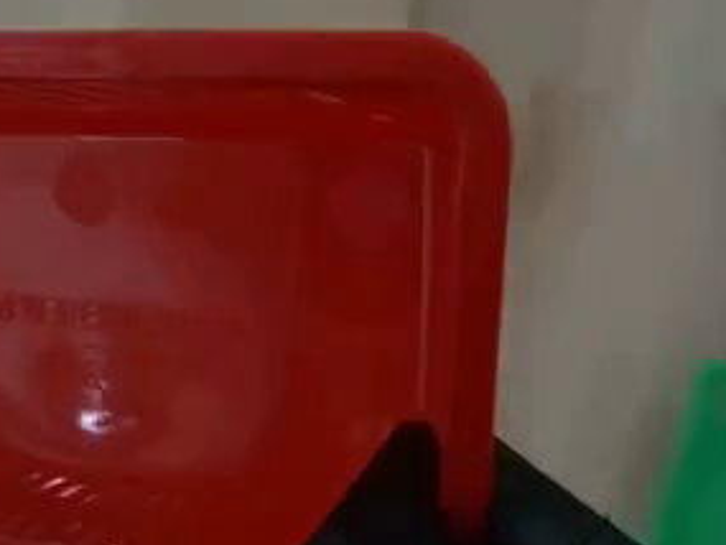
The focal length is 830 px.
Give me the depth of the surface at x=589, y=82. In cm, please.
45.2
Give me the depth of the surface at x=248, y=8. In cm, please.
48.7
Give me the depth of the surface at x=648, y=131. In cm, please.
44.1
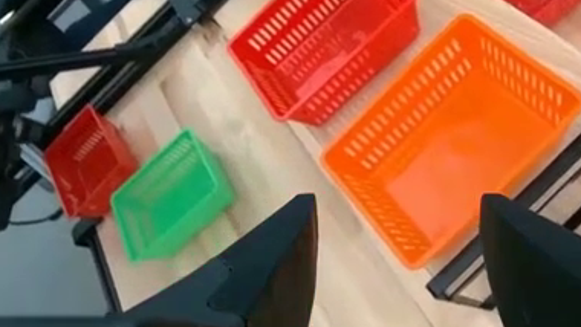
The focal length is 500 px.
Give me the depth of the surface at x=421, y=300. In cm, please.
49.5
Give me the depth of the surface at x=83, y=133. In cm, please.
84.0
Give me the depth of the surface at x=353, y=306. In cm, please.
53.3
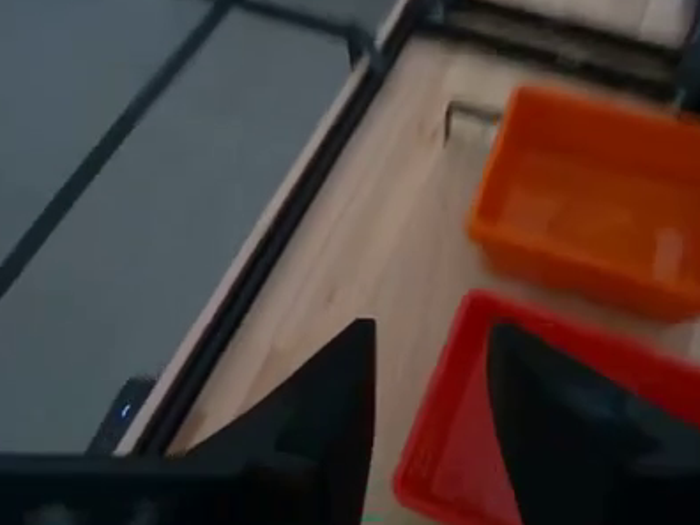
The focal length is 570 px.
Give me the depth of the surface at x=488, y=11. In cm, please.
67.7
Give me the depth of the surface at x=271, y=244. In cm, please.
56.3
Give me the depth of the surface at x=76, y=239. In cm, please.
159.6
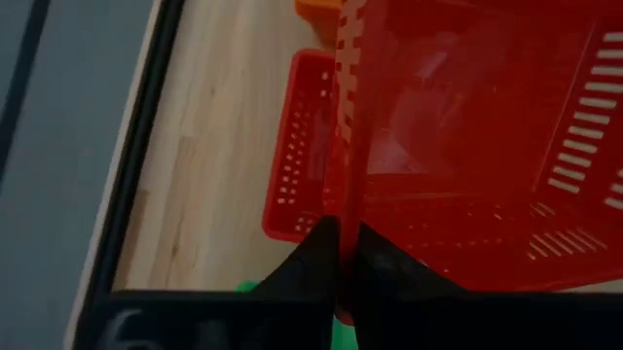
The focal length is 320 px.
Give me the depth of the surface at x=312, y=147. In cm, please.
21.7
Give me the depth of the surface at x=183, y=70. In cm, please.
39.8
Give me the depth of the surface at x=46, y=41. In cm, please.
125.0
